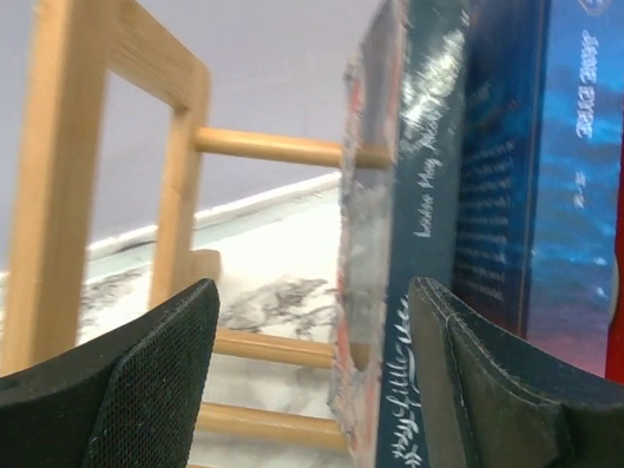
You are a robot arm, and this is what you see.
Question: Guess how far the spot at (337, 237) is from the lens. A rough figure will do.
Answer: Estimated at 16 inches.

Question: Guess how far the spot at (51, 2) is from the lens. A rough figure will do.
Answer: Estimated at 7 inches.

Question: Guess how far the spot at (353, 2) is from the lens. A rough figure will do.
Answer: Estimated at 14 inches.

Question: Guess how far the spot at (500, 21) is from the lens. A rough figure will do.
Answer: Estimated at 7 inches.

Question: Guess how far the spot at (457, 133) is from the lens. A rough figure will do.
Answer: Estimated at 6 inches.

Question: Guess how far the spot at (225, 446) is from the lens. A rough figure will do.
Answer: Estimated at 12 inches.

